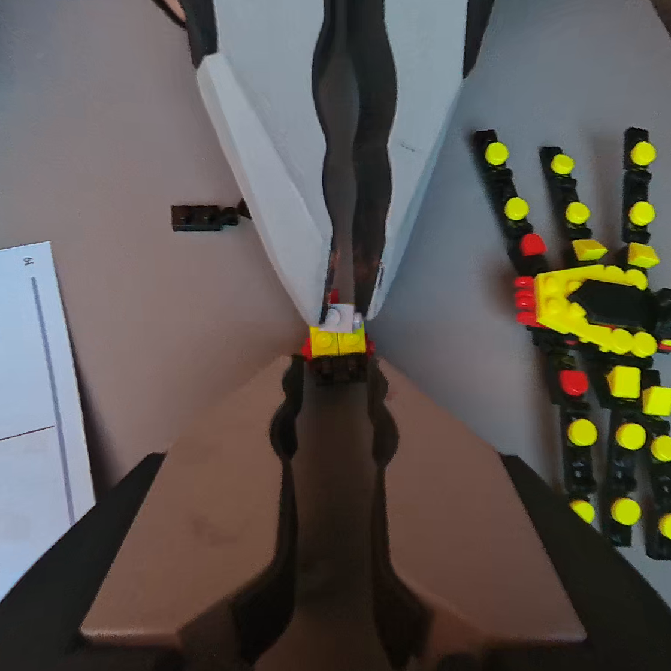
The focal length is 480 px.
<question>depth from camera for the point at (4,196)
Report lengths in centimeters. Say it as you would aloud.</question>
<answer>seventeen centimetres</answer>
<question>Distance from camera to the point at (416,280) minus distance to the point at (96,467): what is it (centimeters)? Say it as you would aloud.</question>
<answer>four centimetres</answer>
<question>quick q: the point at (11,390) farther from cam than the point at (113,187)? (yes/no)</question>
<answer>no</answer>
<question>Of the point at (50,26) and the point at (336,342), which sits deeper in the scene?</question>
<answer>the point at (50,26)</answer>
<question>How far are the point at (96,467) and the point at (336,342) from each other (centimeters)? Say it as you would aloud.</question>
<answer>eight centimetres</answer>
